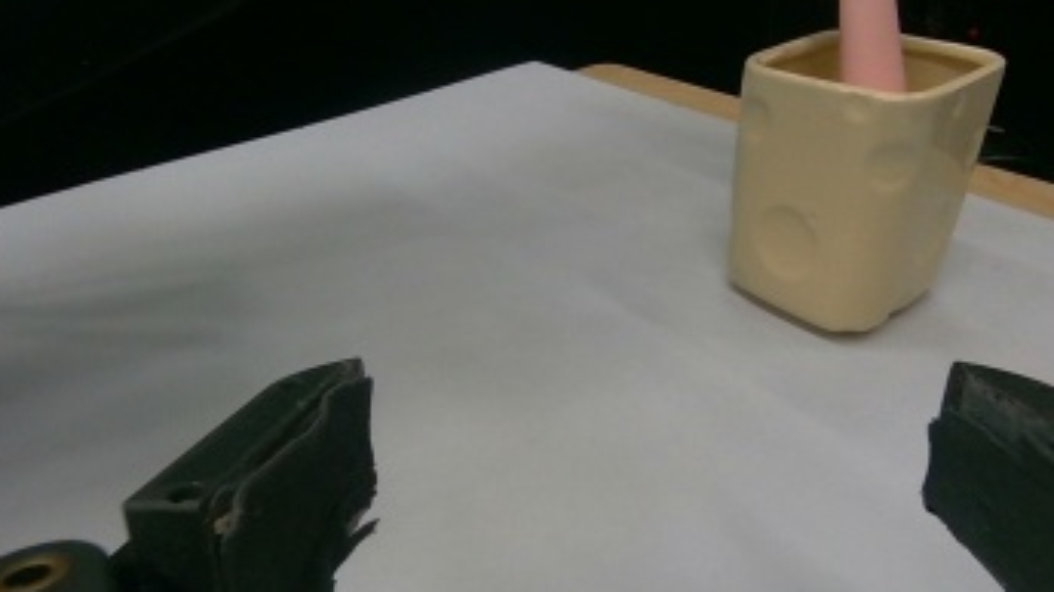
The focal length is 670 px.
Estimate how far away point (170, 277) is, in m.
0.378
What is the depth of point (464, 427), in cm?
27.0
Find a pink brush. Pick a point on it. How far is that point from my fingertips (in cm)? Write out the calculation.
Where the fingertips would meet: at (633, 397), depth ≈ 11.2 cm
Pink brush: at (859, 62), depth ≈ 27.3 cm
Ahead = object depth - fingertip depth = 27.3 - 11.2 = 16.1 cm
Right of the fingertips ≈ 10.6 cm
Down from the fingertips ≈ -12.8 cm
Distance = sqrt(ahead^2 + right^2 + down^2) = sqrt(16.1^2 + 10.6^2 + (-12.8)^2) = 23.1 cm
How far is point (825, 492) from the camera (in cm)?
23.4
